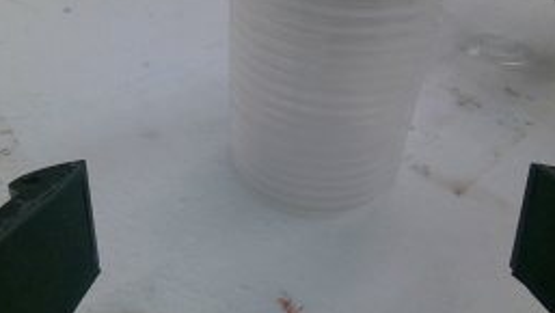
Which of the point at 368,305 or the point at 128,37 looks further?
the point at 128,37

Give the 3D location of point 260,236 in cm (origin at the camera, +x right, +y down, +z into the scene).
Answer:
(-0.6, 2.8, 16.6)

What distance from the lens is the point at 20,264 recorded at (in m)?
0.068

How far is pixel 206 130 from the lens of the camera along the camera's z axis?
0.216 metres

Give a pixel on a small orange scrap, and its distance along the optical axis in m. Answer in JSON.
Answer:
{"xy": [288, 311], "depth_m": 0.142}

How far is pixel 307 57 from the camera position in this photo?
0.464 ft

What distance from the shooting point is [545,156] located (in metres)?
0.215

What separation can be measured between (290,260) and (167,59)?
0.514 ft

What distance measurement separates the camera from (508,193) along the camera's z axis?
193 mm

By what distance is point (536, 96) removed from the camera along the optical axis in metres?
0.258

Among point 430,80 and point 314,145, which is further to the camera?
point 430,80

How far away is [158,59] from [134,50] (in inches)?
0.75

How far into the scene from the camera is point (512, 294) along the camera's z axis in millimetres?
152

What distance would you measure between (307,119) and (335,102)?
0.011 metres

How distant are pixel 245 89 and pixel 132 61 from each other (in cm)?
12.5

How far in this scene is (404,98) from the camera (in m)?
0.160

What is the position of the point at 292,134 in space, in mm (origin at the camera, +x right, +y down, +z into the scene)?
(5, -7, 159)

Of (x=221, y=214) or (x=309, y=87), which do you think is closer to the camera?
(x=309, y=87)
